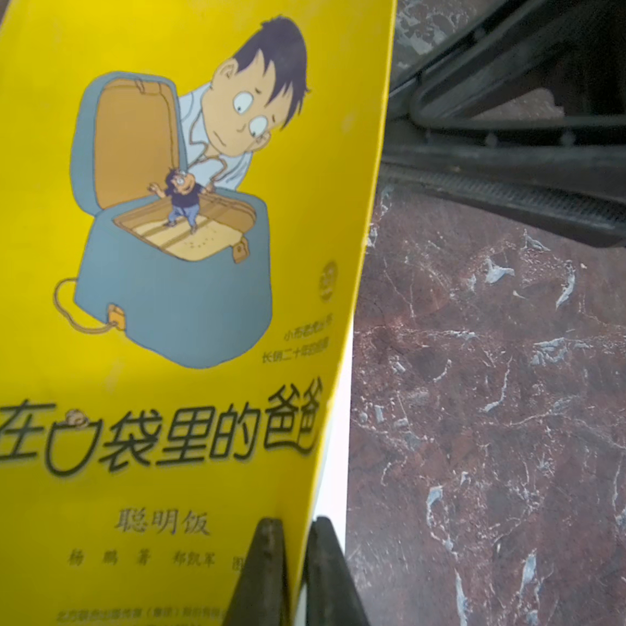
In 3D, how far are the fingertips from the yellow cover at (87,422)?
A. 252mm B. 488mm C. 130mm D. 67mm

D.

